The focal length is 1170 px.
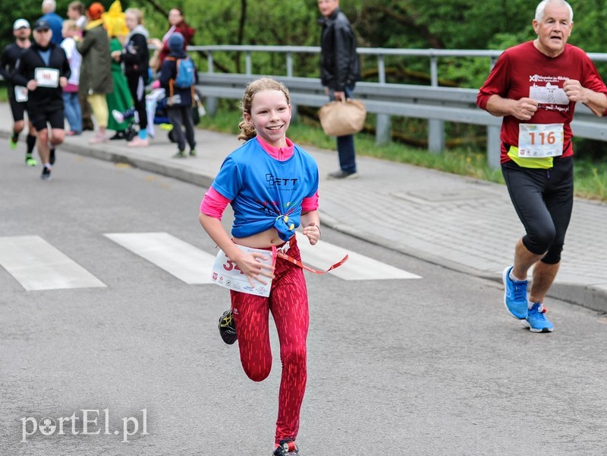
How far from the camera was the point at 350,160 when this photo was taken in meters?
14.2

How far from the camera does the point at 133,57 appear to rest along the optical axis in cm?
1759

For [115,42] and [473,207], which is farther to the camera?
[115,42]

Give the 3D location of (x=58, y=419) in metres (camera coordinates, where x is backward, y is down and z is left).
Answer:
(-5.46, 0.89, 1.14)

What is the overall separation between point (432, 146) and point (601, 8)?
9.21 metres

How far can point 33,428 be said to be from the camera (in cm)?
533

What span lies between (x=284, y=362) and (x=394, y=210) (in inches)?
292

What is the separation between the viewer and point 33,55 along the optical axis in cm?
1434

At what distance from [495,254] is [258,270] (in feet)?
17.9

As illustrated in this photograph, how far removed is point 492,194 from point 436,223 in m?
1.72

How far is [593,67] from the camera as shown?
23.9 feet

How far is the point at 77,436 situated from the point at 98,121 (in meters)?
14.0

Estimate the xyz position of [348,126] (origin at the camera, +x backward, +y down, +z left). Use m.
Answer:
(-13.56, -1.17, -0.52)

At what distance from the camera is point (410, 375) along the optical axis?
638 centimetres

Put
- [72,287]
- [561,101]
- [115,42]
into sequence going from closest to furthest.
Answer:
[561,101] < [72,287] < [115,42]

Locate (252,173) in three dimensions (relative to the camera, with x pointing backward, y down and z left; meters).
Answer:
(-4.86, -0.22, 0.21)

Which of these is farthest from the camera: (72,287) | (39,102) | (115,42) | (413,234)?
(115,42)

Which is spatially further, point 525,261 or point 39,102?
point 39,102

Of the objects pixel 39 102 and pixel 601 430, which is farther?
pixel 39 102

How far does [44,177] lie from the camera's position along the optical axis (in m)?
14.8

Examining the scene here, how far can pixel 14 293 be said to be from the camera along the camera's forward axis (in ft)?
27.2

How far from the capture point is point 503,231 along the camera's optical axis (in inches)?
429

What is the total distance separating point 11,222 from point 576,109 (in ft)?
20.5
